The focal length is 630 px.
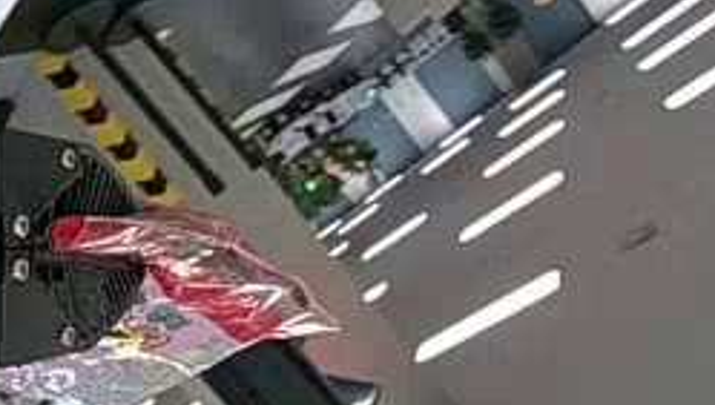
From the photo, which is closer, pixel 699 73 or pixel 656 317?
pixel 656 317

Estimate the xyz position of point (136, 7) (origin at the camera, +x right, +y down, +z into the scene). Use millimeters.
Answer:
(-973, -856, 2768)

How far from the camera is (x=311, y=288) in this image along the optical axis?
3.032 m

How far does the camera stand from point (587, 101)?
8548 mm

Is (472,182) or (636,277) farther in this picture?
(472,182)

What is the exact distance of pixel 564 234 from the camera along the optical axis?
192.83 inches

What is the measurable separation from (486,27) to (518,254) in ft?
31.354

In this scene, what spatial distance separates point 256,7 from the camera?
4.134 meters

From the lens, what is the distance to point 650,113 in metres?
6.126

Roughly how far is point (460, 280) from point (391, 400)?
2775 mm

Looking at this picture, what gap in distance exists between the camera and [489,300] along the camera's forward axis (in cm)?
478.5

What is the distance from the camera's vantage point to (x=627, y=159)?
5450 mm

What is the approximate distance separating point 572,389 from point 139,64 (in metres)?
2.688

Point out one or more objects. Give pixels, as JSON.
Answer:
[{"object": "snack bag", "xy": [219, 285]}]

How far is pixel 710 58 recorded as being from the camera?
6309 mm

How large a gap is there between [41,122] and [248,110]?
16.205 ft

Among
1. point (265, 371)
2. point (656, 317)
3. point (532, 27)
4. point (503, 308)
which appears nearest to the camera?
point (265, 371)

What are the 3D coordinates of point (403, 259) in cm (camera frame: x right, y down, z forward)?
(57.4, 73.6, 786.7)
